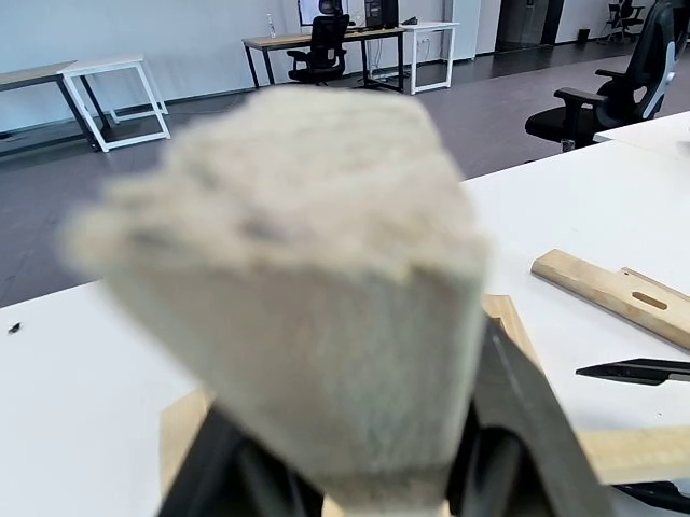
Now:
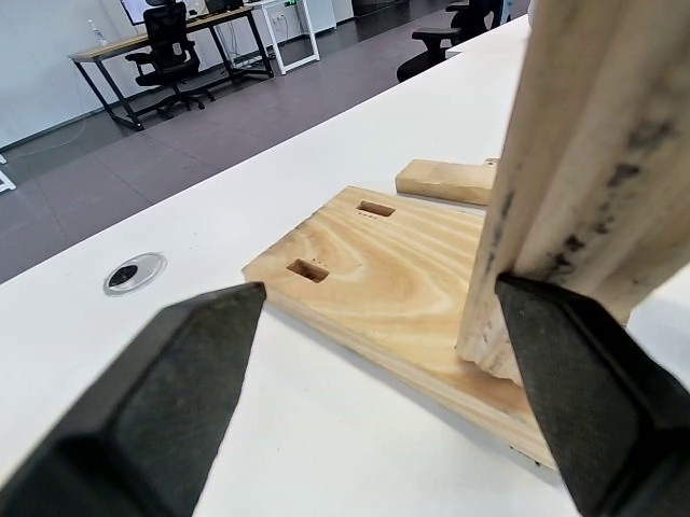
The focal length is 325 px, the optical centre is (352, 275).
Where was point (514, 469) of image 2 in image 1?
out of view
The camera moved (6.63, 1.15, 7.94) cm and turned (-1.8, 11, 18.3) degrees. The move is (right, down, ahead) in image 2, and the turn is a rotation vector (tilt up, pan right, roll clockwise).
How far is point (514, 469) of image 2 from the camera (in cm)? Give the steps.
Same point in image 1: out of view, so can't triangulate
Depth ≈ 15.2 cm
